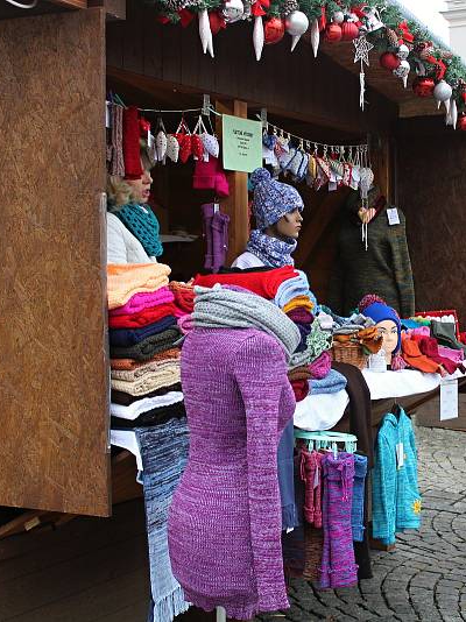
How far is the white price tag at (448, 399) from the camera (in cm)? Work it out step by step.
Edges: (448, 377), (449, 420)
True size ≈ 22.7 cm
Size in pixels = √((449 - 448)² + (420 - 377)²) = 43 px
Focal length ≈ 990 px
Distance = focal length · true size / size in pixels = 990 · 22.7 / 43 = 522.6 cm
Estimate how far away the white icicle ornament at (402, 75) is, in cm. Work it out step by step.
Edges: (408, 61), (402, 86)
True size ≈ 12.3 cm
Size in pixels = √((408 - 402)² + (86 - 61)²) = 26 px
Distance = focal length · true size / size in pixels = 990 · 12.3 / 26 = 468.3 cm
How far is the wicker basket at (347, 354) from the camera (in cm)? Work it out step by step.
Edges: (332, 348), (366, 359)
True size ≈ 17.5 cm
Size in pixels = √((366 - 332)² + (359 - 348)²) = 36 px
Distance = focal length · true size / size in pixels = 990 · 17.5 / 36 = 481.2 cm
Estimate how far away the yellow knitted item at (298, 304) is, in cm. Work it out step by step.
Edges: (283, 305), (313, 306)
True size ≈ 12.8 cm
Size in pixels = √((313 - 283)² + (306 - 305)²) = 30 px
Distance = focal length · true size / size in pixels = 990 · 12.8 / 30 = 422.4 cm
